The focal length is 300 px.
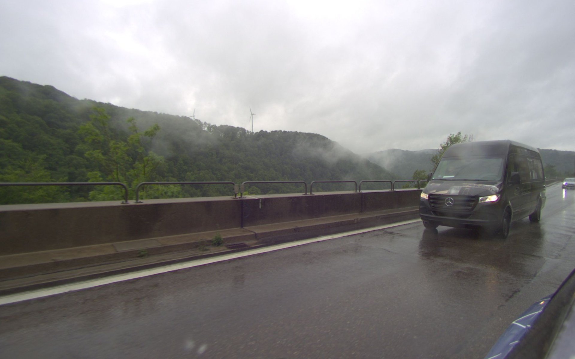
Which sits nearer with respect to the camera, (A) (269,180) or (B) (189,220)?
(B) (189,220)

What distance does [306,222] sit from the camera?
8.45 metres

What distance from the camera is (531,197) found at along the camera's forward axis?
8.93 metres

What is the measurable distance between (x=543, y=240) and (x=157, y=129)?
37.4 ft

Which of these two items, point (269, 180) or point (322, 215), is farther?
point (322, 215)

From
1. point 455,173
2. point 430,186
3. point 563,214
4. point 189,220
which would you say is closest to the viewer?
point 189,220

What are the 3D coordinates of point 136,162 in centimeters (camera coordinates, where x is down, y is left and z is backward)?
(-45, 492, -992)

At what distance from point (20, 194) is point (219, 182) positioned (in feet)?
92.5

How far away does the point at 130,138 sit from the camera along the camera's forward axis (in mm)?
10281

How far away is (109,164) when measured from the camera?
10.5 m

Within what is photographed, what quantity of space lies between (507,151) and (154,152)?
35.3ft

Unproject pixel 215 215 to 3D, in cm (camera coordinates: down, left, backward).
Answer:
(89, 160, -696)

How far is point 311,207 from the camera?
895 centimetres

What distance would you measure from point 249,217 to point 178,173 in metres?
4.69

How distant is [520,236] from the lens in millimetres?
7422

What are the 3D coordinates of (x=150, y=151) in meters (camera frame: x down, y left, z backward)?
(-0.82, 4.60, -10.29)

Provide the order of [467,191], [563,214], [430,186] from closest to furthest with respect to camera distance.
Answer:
[467,191] < [430,186] < [563,214]

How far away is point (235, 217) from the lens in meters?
7.29

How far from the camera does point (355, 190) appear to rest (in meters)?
11.1

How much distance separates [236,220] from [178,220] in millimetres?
1441

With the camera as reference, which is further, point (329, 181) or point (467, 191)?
point (329, 181)

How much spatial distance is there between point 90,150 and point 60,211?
5.57 m

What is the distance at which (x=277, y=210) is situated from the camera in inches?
320
